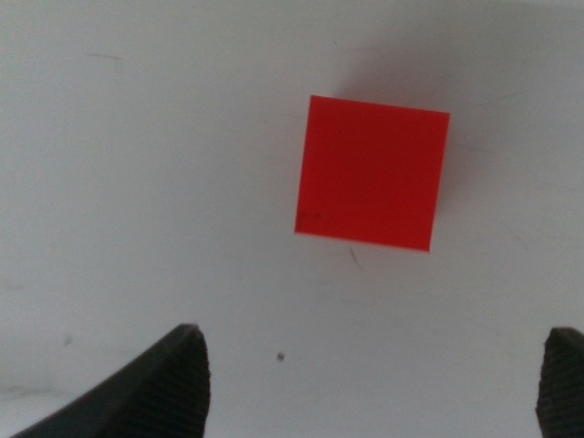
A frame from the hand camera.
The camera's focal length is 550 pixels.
**I need the width of the red cube at (375, 144). Tell me briefly.**
The true width of the red cube at (375, 144) is 5cm.

**please estimate depth for the red cube at (375, 144)
Tell me briefly.**
The red cube at (375, 144) appears at a camera distance of 19cm.

